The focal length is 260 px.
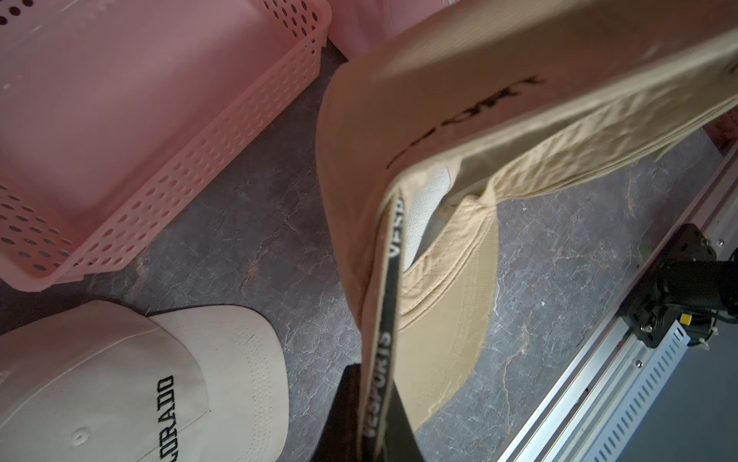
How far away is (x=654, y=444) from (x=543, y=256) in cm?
29.3

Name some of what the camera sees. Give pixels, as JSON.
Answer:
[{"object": "black lettered sweatband tape", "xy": [389, 280]}]

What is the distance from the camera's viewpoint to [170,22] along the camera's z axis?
0.996ft

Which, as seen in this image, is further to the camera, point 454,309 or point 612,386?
point 612,386

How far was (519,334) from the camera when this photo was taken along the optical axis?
0.35m

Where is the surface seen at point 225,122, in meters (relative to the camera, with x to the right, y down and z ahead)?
(-0.129, -0.092, 0.239)

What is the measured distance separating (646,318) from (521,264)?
20.7 centimetres

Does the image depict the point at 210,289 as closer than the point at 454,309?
No

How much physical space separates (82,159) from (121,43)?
130 mm

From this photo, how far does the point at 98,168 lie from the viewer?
27.5 centimetres

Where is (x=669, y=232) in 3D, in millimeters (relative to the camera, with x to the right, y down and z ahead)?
(490, 5, 418)

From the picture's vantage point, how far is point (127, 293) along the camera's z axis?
0.27 metres

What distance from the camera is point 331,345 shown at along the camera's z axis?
304 mm

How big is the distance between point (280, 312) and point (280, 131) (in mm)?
202

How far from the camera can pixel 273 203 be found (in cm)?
30.9

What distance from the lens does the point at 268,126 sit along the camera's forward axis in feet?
1.04

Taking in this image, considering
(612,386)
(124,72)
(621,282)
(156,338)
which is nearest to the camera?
(156,338)

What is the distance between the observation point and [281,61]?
0.24m
